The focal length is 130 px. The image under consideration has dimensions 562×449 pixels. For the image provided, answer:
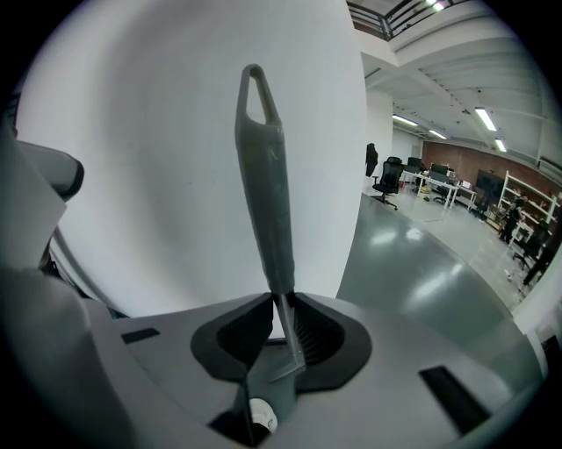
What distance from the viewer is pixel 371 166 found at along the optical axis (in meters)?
2.201

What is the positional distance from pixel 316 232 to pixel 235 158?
0.634 feet

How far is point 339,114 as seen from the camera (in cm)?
15.5

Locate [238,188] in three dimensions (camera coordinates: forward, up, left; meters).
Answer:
(0.202, 0.061, 0.071)

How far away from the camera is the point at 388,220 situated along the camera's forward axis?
1738mm

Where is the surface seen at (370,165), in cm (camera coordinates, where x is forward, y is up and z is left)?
(219.7, 120.4, -172.4)

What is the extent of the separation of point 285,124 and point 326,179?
0.105 meters

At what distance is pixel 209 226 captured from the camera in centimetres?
23.0

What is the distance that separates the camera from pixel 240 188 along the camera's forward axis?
203 mm

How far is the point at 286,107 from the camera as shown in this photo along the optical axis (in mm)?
149

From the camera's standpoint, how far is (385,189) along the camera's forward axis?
2.598m

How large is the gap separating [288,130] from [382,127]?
4.077 metres

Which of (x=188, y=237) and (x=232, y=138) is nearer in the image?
(x=232, y=138)

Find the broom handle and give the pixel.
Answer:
(262, 174)

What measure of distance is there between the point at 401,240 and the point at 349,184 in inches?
70.93

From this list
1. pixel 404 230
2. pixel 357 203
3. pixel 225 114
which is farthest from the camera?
pixel 404 230

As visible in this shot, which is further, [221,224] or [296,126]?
[221,224]

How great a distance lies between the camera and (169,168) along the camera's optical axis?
173mm
